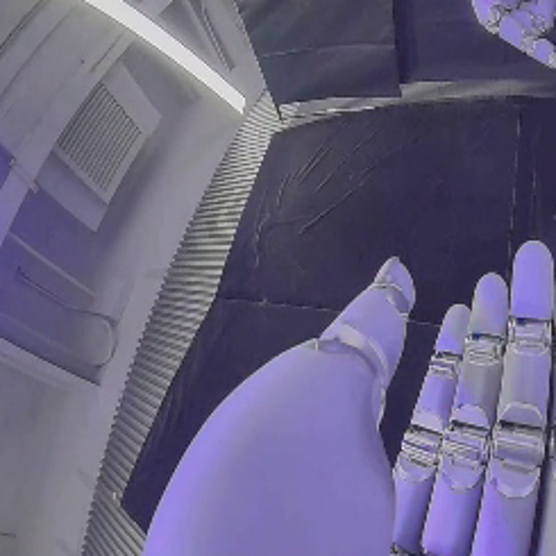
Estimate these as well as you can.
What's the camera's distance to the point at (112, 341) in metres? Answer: 1.69 metres
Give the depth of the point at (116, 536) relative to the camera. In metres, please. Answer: 1.08 metres
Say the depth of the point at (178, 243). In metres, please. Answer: 1.78 metres
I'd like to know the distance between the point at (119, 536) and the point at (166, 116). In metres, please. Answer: 2.29 metres
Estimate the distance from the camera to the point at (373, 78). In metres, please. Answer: 1.20 metres
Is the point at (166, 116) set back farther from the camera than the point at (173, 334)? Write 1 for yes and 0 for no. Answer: 1
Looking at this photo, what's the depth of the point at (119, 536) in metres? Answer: 1.07 metres
